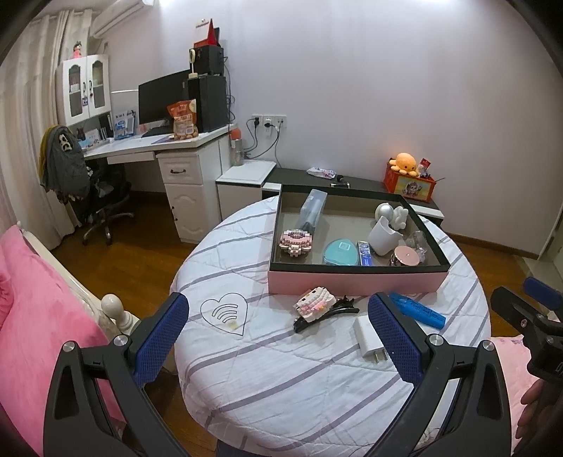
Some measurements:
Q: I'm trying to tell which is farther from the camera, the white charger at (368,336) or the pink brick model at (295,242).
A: the pink brick model
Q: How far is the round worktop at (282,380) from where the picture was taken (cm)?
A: 19.4 cm
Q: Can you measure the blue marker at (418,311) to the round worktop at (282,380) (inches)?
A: 8.1 in
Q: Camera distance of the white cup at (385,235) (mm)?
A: 330 mm
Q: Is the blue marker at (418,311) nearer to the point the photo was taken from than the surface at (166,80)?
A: yep
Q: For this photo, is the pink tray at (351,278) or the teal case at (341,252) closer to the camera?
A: the pink tray
